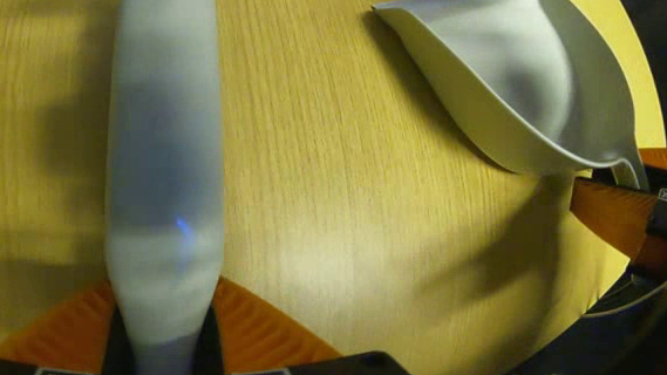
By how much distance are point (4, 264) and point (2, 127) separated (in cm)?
7.6

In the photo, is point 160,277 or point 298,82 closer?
point 160,277

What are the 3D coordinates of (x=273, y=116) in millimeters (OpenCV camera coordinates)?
(-29, -39, 177)

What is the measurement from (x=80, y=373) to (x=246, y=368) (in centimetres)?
4.2

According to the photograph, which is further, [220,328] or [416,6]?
[416,6]

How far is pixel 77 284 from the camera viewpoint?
0.439 feet

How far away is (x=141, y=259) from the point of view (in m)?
0.091

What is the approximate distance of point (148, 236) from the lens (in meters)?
0.092

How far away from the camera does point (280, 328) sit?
0.111 metres

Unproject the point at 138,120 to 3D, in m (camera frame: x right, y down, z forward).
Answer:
(-0.054, -0.021, 0.093)

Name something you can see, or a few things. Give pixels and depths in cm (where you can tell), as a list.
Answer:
- dustpan (519, 77)
- broom (164, 149): 9.5 cm

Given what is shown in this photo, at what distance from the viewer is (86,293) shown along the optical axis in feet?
0.344

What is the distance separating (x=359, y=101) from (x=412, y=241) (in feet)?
0.300

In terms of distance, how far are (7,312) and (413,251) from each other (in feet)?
0.682

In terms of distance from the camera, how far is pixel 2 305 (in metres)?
0.118

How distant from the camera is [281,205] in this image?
17.7cm

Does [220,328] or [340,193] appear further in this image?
[340,193]

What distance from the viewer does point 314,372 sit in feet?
0.278
